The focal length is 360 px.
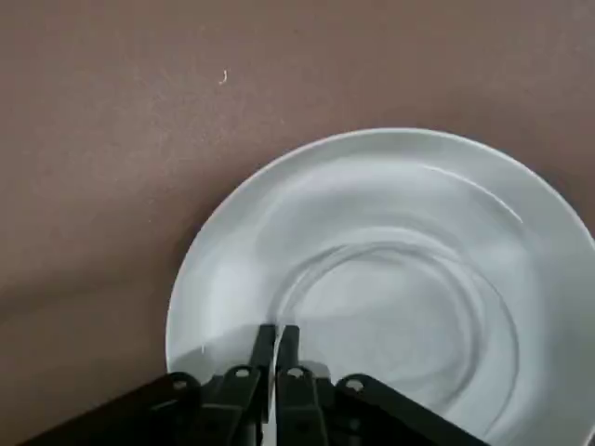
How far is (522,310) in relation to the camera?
0.530 ft

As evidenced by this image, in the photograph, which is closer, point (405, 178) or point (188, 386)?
point (188, 386)

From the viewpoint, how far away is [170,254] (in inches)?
6.56

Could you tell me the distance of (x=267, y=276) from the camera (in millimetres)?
162

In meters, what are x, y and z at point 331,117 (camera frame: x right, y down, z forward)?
(0.014, -0.048, 0.157)

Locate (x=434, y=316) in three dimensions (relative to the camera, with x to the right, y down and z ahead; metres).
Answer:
(0.062, 0.041, 0.166)

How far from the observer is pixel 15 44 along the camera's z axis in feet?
0.506

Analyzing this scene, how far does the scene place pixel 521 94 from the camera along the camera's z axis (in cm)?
15.4

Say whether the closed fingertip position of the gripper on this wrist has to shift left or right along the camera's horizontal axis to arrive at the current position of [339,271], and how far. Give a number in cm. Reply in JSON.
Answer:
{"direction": "right", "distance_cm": 2.7}

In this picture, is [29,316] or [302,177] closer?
[302,177]

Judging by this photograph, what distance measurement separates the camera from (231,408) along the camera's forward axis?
0.086 m

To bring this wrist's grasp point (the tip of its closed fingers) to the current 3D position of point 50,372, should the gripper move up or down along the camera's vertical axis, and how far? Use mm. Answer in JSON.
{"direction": "down", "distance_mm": 20}

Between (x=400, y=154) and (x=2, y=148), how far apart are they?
175 mm

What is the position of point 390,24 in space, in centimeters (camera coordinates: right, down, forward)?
(3.9, -8.6, 15.1)

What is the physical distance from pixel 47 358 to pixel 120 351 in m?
0.036

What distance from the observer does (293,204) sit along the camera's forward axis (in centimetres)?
15.2

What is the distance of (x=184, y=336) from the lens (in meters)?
0.154

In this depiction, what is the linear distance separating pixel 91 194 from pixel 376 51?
0.141 metres

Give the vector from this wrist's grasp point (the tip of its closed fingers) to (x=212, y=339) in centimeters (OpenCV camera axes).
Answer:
(-3.1, -0.1, 0.5)

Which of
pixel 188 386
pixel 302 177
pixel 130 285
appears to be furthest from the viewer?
pixel 130 285

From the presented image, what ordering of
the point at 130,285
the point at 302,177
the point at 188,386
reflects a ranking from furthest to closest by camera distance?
the point at 130,285
the point at 302,177
the point at 188,386

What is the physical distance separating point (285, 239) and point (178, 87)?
81mm

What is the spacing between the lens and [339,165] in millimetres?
146

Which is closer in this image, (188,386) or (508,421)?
(188,386)

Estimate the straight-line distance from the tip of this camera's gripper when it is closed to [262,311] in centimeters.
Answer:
1.7

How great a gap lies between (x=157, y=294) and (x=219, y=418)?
0.333 feet
